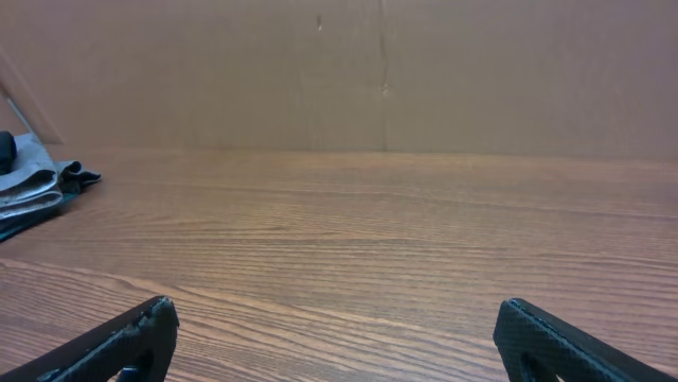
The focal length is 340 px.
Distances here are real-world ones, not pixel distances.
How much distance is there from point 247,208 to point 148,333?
430 mm

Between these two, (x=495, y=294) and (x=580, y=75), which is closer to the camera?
(x=495, y=294)

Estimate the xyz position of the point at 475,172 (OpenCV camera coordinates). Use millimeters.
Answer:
(217, -27, 533)

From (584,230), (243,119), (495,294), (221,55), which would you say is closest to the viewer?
(495,294)

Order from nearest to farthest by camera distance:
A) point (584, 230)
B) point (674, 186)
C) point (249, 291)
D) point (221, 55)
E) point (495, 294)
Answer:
point (495, 294) < point (249, 291) < point (584, 230) < point (674, 186) < point (221, 55)

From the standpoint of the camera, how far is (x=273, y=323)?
1.042ft

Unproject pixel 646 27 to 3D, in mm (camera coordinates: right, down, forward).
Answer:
(408, -213, 448)

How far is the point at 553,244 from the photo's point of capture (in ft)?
1.225

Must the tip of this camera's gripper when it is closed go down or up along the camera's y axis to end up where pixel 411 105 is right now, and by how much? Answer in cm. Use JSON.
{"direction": "up", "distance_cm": 17.7}

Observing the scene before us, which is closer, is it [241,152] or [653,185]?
[653,185]

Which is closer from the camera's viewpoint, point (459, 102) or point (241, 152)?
point (459, 102)

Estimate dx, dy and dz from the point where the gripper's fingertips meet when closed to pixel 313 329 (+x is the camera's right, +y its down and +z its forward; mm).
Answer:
(-20, 90, 213)

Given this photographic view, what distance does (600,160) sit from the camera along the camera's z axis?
0.529 m

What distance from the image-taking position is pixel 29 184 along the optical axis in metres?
0.495

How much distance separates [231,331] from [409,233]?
0.738ft

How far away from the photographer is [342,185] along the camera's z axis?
0.539 m

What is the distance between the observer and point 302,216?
47.0 cm

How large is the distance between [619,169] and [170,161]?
30.67 inches

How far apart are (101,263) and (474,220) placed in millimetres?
465

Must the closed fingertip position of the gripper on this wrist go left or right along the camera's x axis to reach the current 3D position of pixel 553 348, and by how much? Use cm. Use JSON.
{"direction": "right", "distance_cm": 4.6}

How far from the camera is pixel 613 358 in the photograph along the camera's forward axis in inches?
2.38

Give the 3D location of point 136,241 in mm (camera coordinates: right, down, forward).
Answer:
(-266, 69, 455)

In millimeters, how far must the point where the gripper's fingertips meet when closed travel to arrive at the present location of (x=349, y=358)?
211

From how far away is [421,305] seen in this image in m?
0.320

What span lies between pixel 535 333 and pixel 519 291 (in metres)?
0.283

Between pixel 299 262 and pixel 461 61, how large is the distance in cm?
39.0

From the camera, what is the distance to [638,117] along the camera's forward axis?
19.66 inches
